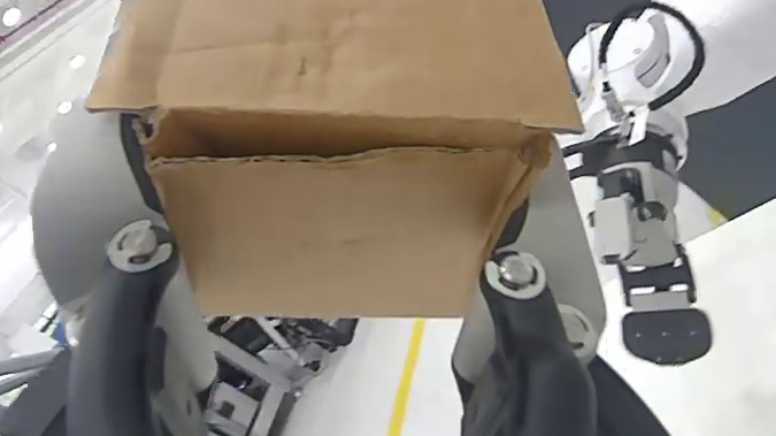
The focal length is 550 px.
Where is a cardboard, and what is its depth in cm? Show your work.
Location: (346, 64)
Opposite edges: (91, 93), (574, 103)
Apparent size = √((574 − 91)² + (103 − 93)²) = 483 px
True size ≈ 8.6 cm
Distance = focal length × true size / apparent size = 550 × 8.6 / 483 = 9.8 cm
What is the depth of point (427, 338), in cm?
244.0
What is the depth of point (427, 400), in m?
2.154
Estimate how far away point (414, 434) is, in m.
2.091
